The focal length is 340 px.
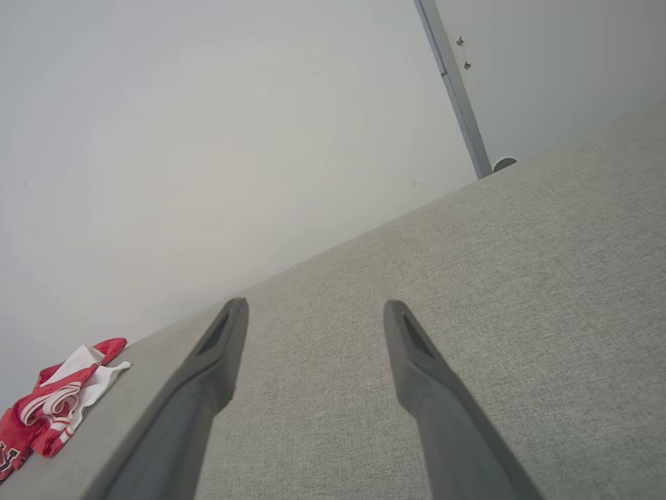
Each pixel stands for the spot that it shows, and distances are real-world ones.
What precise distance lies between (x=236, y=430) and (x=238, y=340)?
0.215 m

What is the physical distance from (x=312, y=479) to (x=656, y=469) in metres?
0.168

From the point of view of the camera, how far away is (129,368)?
48.3cm

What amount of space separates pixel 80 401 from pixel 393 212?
23.69 inches

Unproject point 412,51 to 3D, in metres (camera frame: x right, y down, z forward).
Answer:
(0.118, -0.296, 0.534)

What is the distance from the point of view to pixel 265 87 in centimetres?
56.5

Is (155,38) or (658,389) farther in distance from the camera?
(155,38)

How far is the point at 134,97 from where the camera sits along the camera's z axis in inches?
22.70

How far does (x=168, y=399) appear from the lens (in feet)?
0.216

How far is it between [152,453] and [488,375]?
193 mm

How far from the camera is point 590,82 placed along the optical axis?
1.972ft

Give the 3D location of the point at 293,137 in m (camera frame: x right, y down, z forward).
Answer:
(-0.069, -0.193, 0.602)

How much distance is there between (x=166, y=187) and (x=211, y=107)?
183 mm

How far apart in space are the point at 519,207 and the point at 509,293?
11.0cm

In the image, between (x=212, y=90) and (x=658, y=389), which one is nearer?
(x=658, y=389)

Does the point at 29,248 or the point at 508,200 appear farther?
the point at 29,248

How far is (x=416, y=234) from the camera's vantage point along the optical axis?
372 millimetres

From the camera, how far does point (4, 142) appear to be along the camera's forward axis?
61.9 centimetres

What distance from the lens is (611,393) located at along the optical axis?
163 millimetres

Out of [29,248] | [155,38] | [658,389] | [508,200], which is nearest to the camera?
[658,389]

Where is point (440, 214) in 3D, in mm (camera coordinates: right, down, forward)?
(118, -39, 388)

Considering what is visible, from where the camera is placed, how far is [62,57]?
0.547m

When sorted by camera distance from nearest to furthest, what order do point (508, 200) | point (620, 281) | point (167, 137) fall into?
1. point (620, 281)
2. point (508, 200)
3. point (167, 137)
